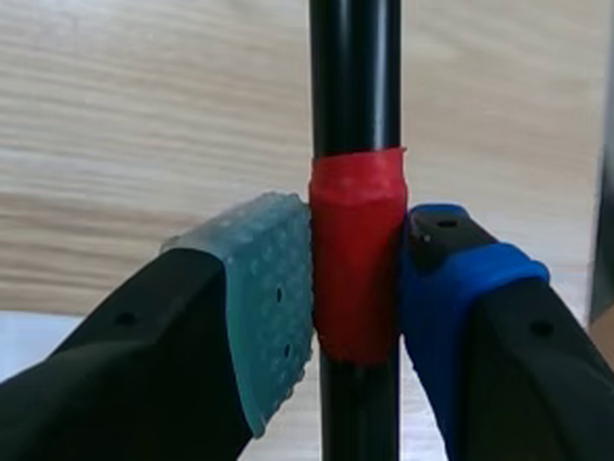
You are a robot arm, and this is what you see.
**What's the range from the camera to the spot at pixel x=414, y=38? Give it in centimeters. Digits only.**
34.0

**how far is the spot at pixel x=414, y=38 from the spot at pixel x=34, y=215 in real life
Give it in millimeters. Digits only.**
163

